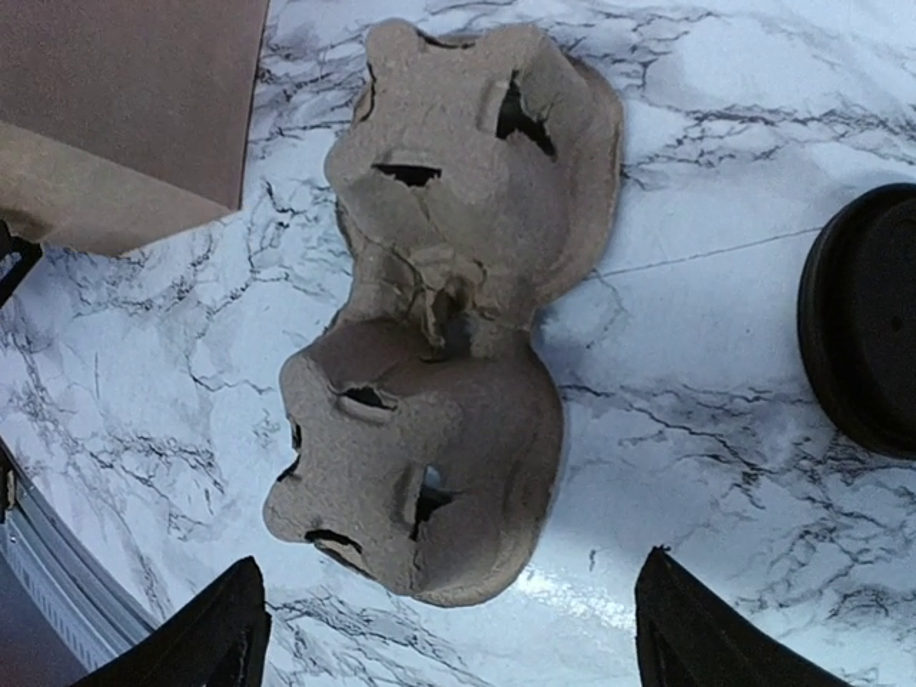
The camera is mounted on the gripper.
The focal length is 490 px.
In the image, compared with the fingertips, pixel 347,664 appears lower.
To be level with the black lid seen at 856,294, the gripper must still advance 1.5 inches.
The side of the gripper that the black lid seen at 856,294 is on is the right.
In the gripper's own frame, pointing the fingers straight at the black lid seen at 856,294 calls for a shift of 4.5 inches right and 2.1 inches up.
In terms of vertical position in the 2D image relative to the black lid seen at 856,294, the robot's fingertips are further down.
